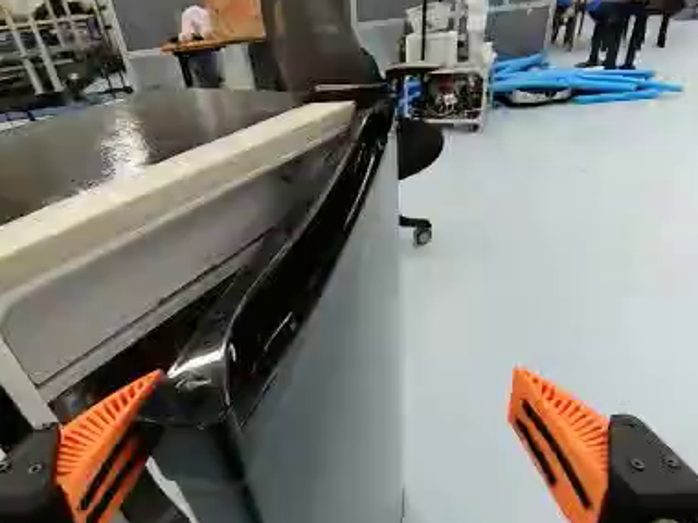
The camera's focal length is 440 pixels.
The extra depth of the surface at <482, 134> over the surface at <487, 377> is 6 feet.
The surface at <313, 50> sits 5 feet from the camera.
A straight line from the surface at <482, 134> to the surface at <439, 270> would be 6 feet long.
The camera sees the surface at <439, 270> at a depth of 5 feet.
